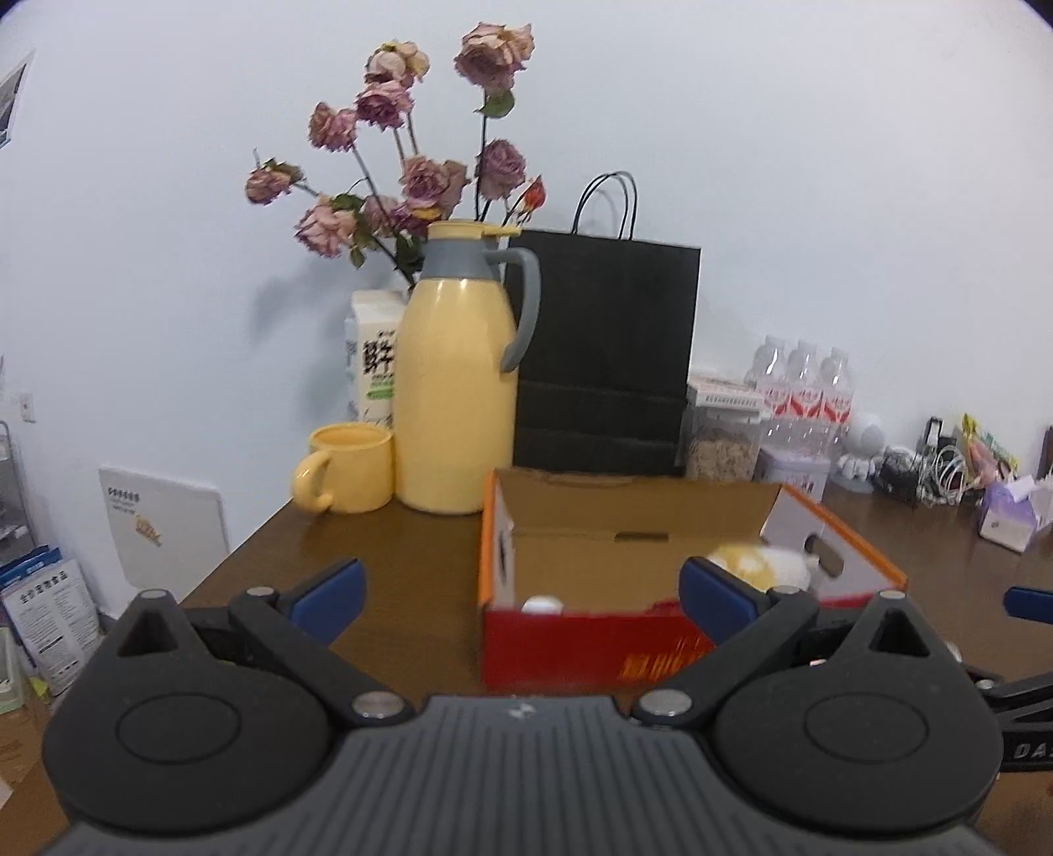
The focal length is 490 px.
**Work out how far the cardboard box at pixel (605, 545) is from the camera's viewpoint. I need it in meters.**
0.488 m

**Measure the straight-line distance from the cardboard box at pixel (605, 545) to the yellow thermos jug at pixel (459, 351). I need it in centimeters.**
24.5 cm

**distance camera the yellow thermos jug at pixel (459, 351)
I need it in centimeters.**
48.7 cm

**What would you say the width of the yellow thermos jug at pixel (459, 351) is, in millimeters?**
132 mm

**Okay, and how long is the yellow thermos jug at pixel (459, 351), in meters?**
0.312 m

